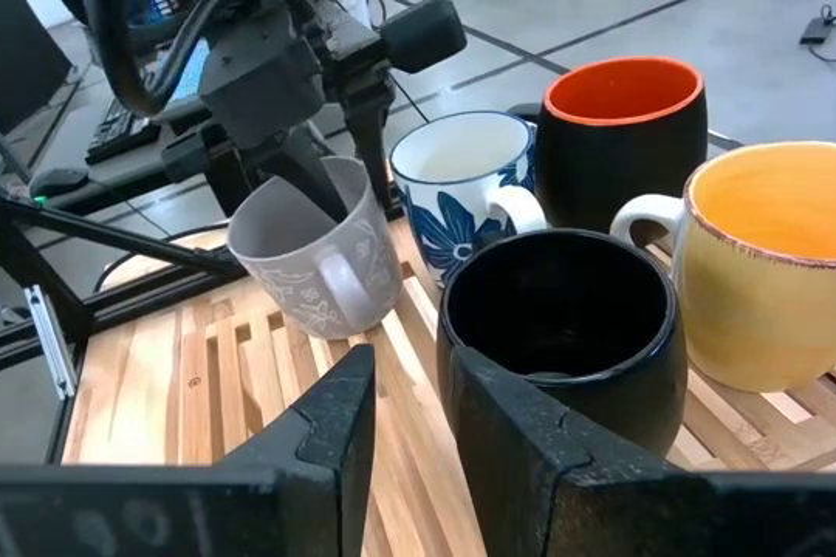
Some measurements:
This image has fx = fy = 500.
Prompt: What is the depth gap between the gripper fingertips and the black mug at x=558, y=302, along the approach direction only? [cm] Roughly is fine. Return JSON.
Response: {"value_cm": 13}

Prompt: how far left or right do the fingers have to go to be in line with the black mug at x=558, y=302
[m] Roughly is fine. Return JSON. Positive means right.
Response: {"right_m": 0.08}

